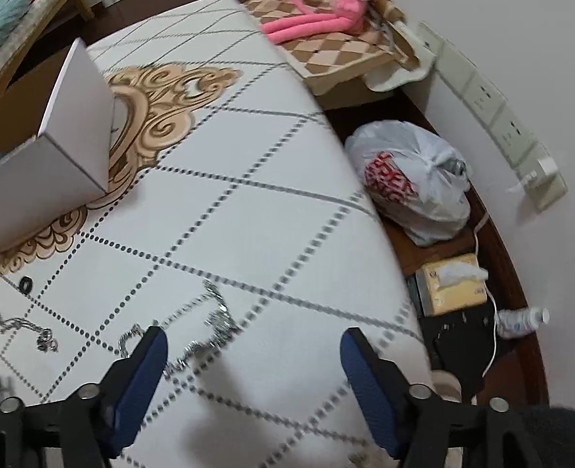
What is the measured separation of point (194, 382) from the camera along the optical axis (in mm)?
127

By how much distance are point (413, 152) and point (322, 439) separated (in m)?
0.514

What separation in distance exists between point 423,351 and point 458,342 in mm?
485

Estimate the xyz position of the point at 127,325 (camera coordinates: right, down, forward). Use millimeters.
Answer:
(-86, 49, 138)

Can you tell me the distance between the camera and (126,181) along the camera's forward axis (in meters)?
0.176

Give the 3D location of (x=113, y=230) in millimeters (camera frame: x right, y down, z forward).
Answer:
(-107, -4, 162)

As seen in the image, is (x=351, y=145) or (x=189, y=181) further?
(x=351, y=145)

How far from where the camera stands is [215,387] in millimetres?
125

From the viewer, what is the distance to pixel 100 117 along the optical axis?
7.02 inches

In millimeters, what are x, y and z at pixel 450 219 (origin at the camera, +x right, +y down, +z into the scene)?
(323, -34, 521)

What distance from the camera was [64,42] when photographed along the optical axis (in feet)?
4.168

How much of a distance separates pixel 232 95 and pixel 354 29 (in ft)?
1.984

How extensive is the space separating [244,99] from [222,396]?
18.9 cm

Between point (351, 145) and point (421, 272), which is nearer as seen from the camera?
point (421, 272)

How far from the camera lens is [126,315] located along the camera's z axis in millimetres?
141

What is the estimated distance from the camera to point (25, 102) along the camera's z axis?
16.8 cm

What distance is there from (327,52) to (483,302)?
60.2 centimetres

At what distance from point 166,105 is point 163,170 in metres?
0.066

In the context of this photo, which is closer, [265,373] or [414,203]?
[265,373]

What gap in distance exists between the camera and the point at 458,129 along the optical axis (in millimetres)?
545

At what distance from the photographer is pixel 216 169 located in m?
0.173

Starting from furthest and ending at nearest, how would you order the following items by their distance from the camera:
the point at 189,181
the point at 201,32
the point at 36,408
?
the point at 201,32
the point at 189,181
the point at 36,408

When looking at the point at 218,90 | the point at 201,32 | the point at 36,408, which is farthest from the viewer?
the point at 201,32
